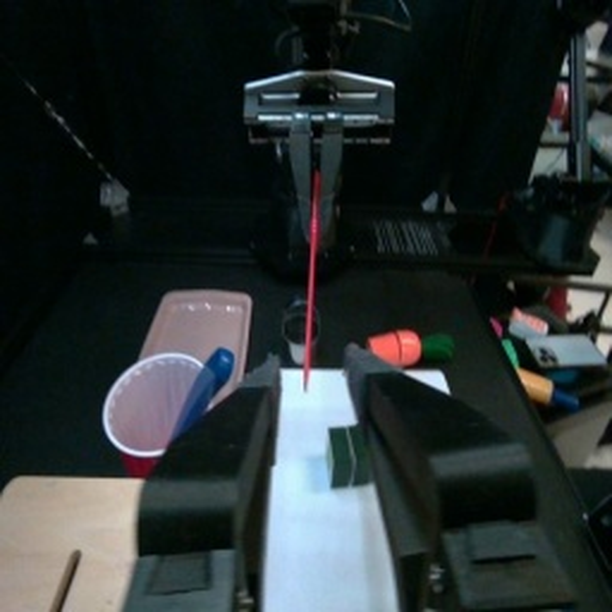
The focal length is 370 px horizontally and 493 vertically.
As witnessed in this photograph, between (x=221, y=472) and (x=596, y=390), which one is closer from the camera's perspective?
(x=221, y=472)

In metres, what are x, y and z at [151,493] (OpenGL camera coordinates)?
(-0.030, -0.026, -0.069)

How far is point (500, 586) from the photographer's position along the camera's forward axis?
0.066 metres

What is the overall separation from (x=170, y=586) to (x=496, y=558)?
2.38 inches

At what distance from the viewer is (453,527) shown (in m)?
0.075

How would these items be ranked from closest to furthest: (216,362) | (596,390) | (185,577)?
(185,577), (216,362), (596,390)

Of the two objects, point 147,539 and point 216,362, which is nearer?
point 147,539

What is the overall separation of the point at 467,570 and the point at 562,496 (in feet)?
1.513

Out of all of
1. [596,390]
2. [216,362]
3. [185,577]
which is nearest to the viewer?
[185,577]

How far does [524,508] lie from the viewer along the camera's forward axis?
7.2 centimetres

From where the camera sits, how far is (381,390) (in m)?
0.111

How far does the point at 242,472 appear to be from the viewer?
0.244ft

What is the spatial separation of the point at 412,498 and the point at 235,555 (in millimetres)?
61

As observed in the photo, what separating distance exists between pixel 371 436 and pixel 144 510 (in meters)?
0.077

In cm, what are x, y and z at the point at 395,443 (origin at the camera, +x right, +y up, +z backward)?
(2.5, -2.9, -10.3)

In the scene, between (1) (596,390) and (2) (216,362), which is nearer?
(2) (216,362)

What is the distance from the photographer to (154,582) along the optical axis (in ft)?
0.216

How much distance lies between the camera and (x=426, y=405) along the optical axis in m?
0.097

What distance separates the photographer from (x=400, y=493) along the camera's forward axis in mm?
111

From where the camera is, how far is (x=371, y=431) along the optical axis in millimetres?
125

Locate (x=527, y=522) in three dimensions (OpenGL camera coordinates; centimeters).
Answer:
(4.4, -3.2, -7.3)

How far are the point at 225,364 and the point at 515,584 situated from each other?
29.4 cm
